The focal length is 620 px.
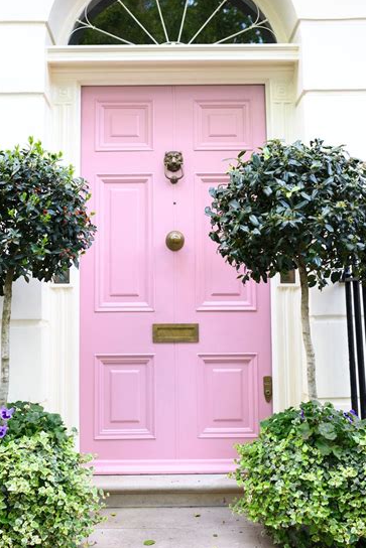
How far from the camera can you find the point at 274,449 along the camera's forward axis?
3334 millimetres

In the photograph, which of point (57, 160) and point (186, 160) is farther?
point (186, 160)

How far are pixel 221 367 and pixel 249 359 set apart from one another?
0.21m

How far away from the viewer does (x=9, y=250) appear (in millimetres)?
3430

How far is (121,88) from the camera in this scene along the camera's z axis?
462 centimetres

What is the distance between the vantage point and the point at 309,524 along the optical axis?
10.5ft

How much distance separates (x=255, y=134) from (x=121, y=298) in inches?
62.6

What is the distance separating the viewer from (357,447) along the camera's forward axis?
3.31 meters

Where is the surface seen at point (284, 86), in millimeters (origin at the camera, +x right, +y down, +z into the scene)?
(770, -1421, 4603)

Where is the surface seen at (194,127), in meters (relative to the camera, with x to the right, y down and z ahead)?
(0.08, -1.11, 4.59)

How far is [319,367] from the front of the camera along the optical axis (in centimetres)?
413

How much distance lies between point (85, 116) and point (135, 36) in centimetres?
75

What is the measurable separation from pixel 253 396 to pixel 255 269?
4.23 ft

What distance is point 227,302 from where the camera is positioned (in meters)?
4.50

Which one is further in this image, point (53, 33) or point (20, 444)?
point (53, 33)

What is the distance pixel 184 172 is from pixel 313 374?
5.83 ft

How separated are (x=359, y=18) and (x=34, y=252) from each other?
288 cm

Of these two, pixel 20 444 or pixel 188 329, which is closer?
pixel 20 444

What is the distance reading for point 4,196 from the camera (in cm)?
344

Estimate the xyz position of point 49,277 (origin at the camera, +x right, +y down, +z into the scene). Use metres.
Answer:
(-0.79, 0.02, 3.66)

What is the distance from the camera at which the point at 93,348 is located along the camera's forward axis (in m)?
4.43
